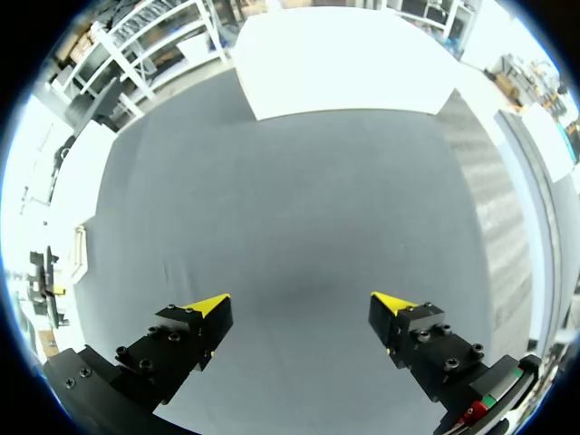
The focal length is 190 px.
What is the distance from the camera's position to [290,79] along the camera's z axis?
0.741 feet

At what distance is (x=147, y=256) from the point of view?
27.2cm

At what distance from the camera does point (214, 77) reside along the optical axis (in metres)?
0.376

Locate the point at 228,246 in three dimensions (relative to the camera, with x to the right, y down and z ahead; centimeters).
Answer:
(-10.2, 3.0, 26.1)

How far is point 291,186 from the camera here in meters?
0.273

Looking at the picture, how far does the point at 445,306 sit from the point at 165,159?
581 mm

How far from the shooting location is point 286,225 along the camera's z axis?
0.260 m

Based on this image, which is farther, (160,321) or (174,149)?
(174,149)

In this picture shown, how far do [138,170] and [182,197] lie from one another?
0.203 m

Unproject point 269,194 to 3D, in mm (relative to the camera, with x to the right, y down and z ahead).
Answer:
(-44, -44, 273)

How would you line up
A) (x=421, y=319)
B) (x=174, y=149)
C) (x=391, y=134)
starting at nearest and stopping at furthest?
(x=421, y=319), (x=391, y=134), (x=174, y=149)

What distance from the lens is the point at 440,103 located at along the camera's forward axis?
10.01 inches

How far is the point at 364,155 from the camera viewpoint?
274 mm

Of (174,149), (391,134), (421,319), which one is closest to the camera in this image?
(421,319)

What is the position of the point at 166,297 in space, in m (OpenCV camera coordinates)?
(-0.227, 0.124, 0.252)

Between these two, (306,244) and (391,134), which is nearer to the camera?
(306,244)

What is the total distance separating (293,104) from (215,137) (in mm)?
157

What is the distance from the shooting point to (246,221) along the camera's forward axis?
0.877 feet

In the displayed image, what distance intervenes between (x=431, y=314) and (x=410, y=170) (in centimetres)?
26.4

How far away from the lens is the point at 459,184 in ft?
0.812

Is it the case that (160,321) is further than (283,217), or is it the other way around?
(283,217)

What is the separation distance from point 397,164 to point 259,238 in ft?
0.784

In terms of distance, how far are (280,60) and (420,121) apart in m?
0.281
